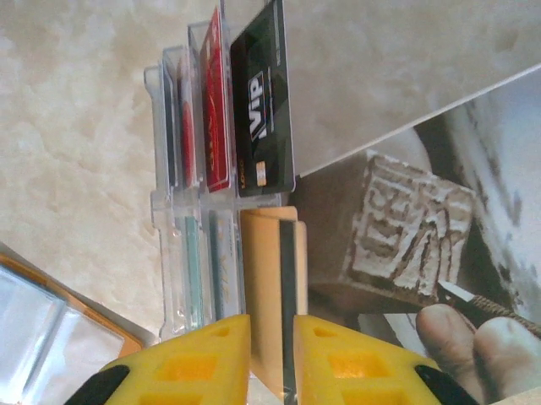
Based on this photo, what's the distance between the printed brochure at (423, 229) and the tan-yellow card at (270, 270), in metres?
0.103 m

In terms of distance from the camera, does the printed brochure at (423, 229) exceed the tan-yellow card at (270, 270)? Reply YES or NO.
YES

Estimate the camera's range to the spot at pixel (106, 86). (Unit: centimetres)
26.6 cm

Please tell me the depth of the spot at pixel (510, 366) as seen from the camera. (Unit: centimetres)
19.2 cm

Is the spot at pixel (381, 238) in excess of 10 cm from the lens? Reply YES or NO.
YES

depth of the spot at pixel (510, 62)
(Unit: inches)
9.0 in

